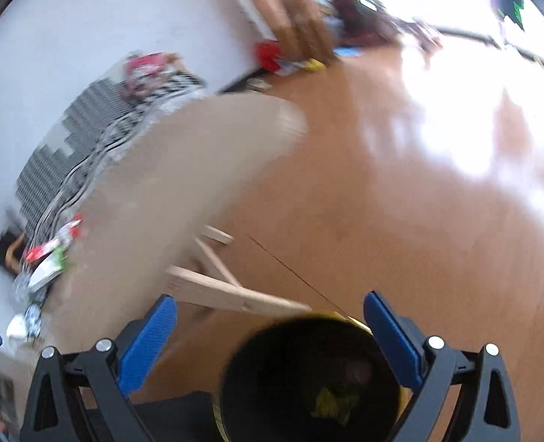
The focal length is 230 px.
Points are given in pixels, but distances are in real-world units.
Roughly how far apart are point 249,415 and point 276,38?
238.5 cm

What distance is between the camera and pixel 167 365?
54.6 centimetres

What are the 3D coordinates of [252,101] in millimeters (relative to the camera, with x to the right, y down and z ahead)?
(-27, -164, 287)

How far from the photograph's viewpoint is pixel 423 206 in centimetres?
58.2

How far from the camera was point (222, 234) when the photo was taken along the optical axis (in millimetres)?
793

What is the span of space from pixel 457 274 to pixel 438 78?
4.092 ft

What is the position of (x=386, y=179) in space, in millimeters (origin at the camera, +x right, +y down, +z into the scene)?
(384, -143, 699)

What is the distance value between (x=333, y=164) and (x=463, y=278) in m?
0.605

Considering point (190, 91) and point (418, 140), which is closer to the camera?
point (418, 140)

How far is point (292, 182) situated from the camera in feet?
2.879

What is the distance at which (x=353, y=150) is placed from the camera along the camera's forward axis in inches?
33.07

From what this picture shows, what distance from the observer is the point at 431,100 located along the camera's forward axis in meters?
0.831

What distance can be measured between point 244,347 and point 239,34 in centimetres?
241.1

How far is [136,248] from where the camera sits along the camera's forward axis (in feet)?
0.613

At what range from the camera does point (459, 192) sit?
1.780 ft

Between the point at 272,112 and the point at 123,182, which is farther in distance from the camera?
the point at 123,182

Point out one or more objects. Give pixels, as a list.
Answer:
- yellow-green popcorn bag [332,403]
